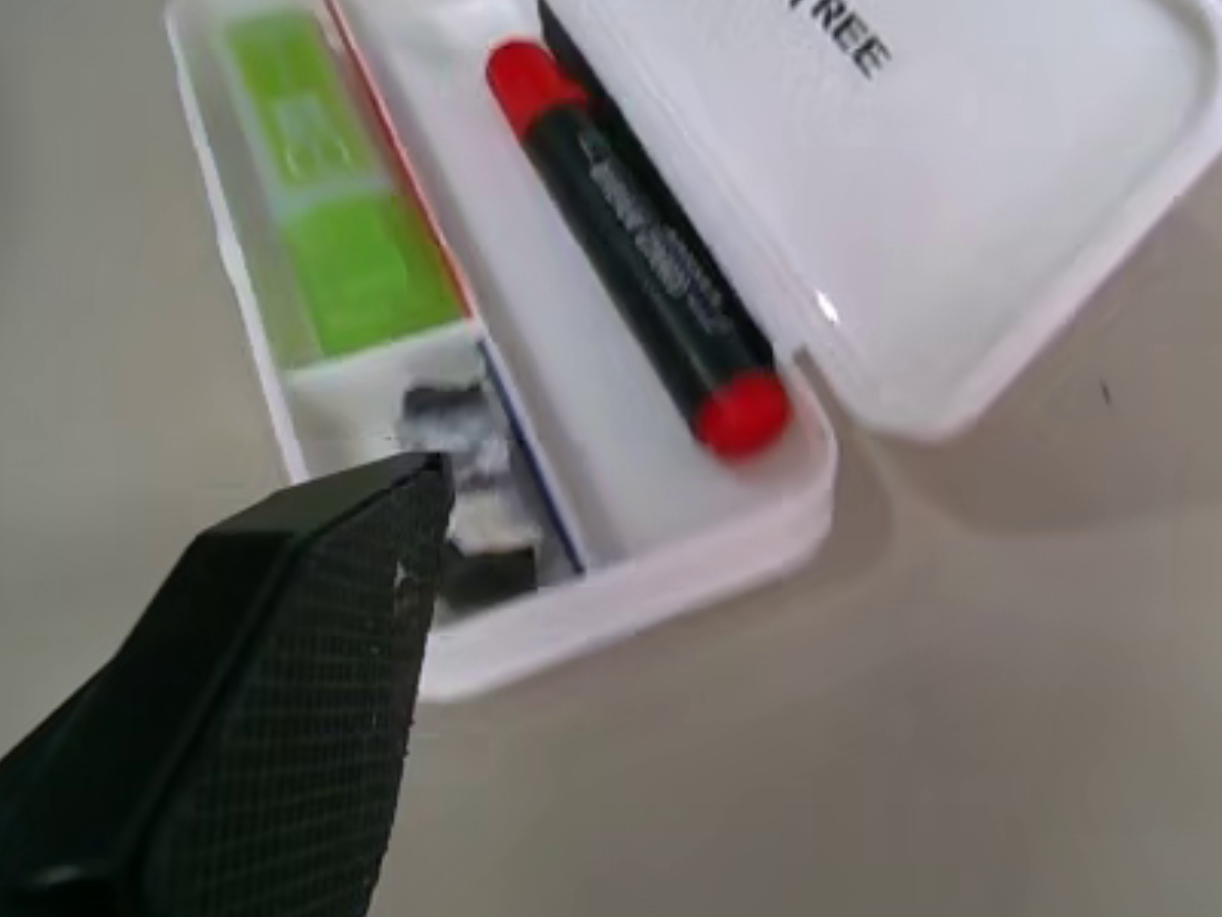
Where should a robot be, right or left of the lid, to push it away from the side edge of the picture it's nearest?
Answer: right
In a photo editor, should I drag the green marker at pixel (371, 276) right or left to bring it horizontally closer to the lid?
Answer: right
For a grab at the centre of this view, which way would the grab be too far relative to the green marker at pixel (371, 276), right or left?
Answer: right
